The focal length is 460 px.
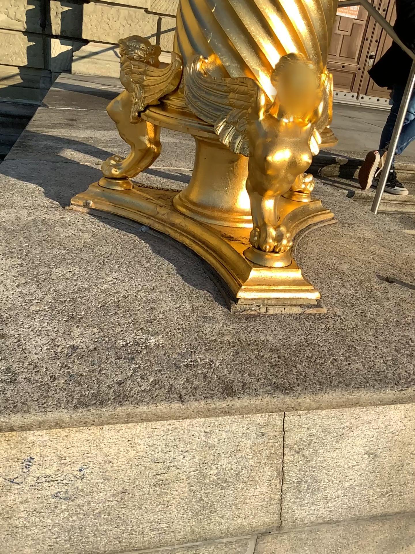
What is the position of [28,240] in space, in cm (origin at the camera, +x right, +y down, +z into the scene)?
(-45, -8, 116)

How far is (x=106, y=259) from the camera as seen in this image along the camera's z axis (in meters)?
1.10

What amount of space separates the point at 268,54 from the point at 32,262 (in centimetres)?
71

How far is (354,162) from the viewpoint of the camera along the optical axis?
333cm

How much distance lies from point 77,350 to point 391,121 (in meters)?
2.68

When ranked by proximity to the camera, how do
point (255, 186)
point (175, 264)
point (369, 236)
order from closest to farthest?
point (255, 186)
point (175, 264)
point (369, 236)

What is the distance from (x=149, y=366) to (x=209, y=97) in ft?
2.03

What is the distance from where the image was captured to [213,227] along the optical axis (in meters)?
1.19

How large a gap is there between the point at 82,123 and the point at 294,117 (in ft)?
6.68

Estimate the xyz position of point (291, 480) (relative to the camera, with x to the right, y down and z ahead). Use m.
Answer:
(0.20, 0.48, 1.06)

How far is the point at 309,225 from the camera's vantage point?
61.6 inches

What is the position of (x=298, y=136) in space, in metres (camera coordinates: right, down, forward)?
(0.19, -0.28, 0.96)

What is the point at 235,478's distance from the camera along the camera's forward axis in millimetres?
1007

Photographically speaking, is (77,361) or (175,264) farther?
(175,264)

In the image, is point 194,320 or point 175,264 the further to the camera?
point 175,264

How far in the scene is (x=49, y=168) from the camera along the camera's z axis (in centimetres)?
184

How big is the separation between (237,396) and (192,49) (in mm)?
802

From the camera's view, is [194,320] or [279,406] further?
[194,320]

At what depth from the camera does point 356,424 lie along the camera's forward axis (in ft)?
3.36

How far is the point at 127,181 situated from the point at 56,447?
831mm

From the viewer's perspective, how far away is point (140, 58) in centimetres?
130

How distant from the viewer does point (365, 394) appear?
0.80 m

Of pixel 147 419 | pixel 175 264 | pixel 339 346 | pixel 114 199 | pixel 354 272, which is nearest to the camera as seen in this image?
pixel 147 419
